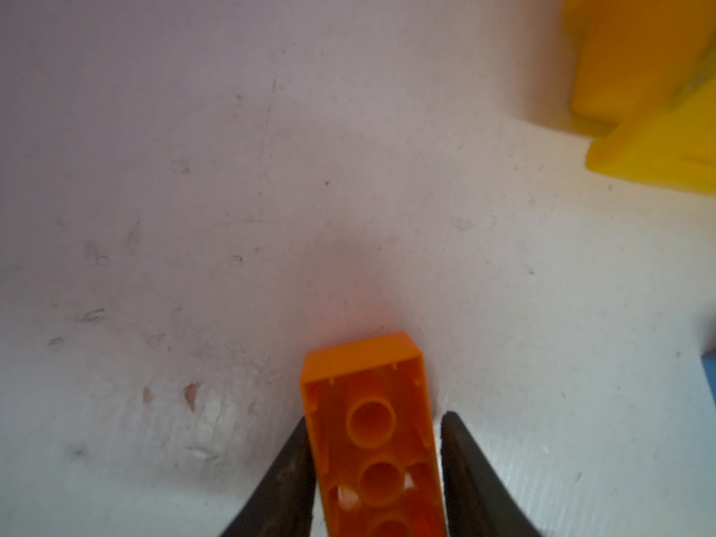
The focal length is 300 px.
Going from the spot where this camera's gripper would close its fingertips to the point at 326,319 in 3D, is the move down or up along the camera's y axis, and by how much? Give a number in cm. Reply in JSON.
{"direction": "up", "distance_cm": 3.4}

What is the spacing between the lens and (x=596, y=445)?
0.11 m

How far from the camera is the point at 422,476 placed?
8.0 cm

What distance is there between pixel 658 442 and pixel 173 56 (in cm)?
20.7

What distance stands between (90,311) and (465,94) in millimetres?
128

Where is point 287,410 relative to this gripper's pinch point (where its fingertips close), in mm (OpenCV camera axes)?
(-28, -6, 4)

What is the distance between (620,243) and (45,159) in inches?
7.09

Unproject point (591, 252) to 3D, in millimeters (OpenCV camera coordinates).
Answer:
(82, -5, 101)

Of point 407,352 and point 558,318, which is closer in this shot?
point 407,352

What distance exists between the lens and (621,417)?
10.9 cm

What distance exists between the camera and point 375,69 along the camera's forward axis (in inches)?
3.55

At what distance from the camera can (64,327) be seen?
0.299 feet

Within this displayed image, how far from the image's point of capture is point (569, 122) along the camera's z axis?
0.314 feet

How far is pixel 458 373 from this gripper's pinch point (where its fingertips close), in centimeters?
3.4

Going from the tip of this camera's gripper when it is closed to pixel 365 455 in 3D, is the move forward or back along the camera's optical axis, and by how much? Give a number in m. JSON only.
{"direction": "back", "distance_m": 0.019}

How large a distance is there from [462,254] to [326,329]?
5.0cm

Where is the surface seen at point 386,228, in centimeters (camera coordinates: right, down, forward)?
(0.9, -1.2, 9.6)

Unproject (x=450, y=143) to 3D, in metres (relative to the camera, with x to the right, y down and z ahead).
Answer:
(0.030, -0.037, 0.094)

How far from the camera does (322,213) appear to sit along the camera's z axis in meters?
0.09

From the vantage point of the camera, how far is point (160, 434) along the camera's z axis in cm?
9.7

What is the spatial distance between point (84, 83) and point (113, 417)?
90 millimetres

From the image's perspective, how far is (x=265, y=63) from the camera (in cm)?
8.8

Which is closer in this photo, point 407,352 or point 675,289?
point 407,352

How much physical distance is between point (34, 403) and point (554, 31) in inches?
7.50
